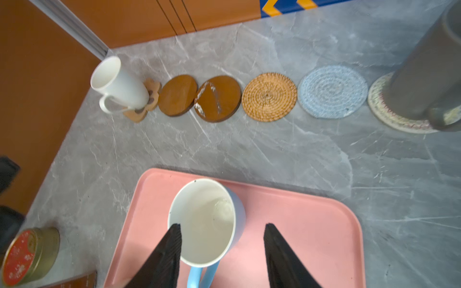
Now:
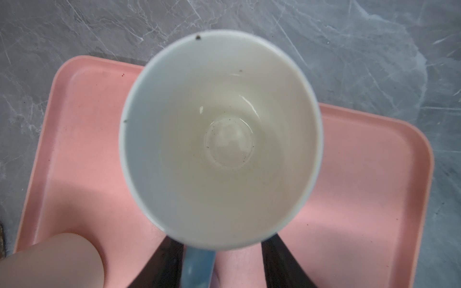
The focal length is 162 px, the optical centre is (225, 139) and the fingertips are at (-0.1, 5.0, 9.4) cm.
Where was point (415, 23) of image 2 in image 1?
[335, 134]
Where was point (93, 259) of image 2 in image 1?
out of view
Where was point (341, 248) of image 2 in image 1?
out of view
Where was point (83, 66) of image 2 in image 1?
[152, 172]
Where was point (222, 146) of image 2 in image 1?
[221, 217]
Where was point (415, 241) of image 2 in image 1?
out of view
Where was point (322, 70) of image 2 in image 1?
[281, 166]
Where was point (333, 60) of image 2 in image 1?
[287, 160]
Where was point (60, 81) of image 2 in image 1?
[140, 181]
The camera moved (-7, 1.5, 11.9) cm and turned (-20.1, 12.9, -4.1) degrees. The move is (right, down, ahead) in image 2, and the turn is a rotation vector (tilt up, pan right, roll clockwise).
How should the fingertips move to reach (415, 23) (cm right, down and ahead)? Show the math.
Match in image 1: (335, 134)
Lens distortion: small
With the camera's turn undone = (335, 134) rotated by (20.1, -12.9, 4.1) degrees = (295, 85)
Parallax in x = 295 − 415 = -120 px
Pixels from centre = 295 − 225 = 70 px
Depth = (focal length × move right − pixels from centre × move ahead) ÷ parallax = (162 × (-7) − 70 × 11.9) ÷ (-120) = (-1134 − 833) ÷ (-120) = -1967 ÷ (-120) = 16.4 cm
Right of the camera ≈ 19.3 cm
Down from the camera ≈ -11.0 cm
Offset = (right, down, depth) − fingertips = (19.3, -11.0, 16.4) − (-0.1, 5.0, 9.4) = (19.4, -16.0, 7.0) cm
Between the fingers? no
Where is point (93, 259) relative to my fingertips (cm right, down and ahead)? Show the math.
Match in image 1: out of view, so can't triangulate
Depth ≈ 16.3 cm
Right of the camera ≈ -13.2 cm
Down from the camera ≈ 11.4 cm
Offset = (right, down, depth) − fingertips = (-13.2, 11.4, 16.3) − (-0.1, 5.0, 9.4) = (-13.1, 6.4, 6.9) cm
Between the fingers? no
